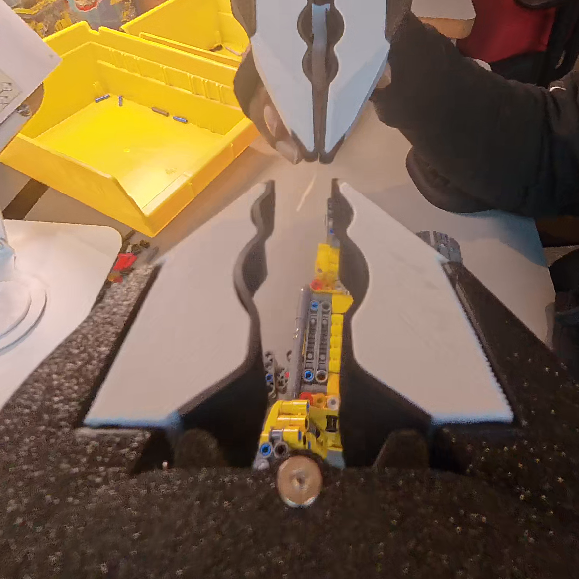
* **depth reading for point 534,256:** 41 cm
* **depth at point 289,150:** 21 cm
* **point 161,176 distance from lens:** 49 cm
